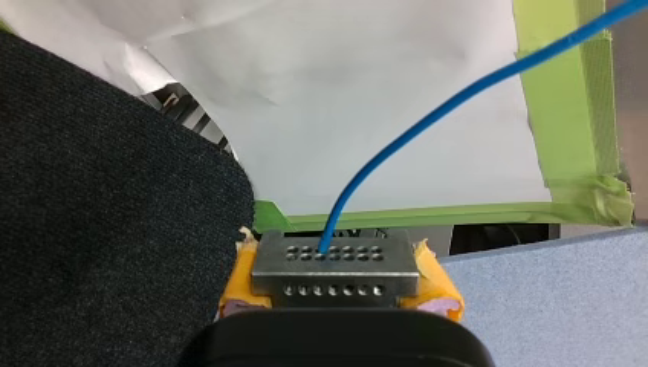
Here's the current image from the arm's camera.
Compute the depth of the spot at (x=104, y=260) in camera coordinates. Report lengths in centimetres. 34.6
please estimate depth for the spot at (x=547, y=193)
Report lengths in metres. 0.321
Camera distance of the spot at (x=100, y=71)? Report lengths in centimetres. 39.1
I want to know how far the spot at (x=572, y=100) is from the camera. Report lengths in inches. 10.1
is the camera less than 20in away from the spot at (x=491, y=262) yes
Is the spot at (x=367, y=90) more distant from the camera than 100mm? yes
